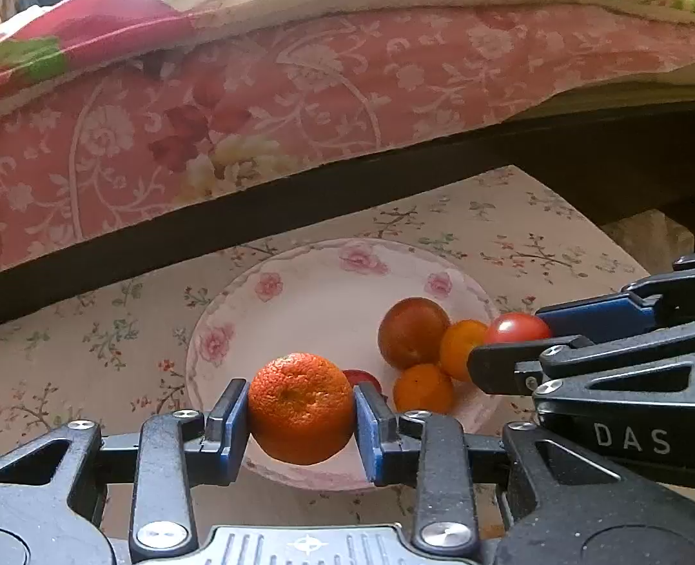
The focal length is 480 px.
### So how far is point x=152, y=367 from the mandarin at pixel x=299, y=409?
~0.205 meters

### Work out which of the mandarin at pixel x=299, y=409 and the plate at pixel x=308, y=289 is closer to the camera.
the mandarin

### Say the depth of point x=182, y=463.
~0.082 meters

### Estimate the distance from the camera to point x=622, y=45.
~0.406 meters

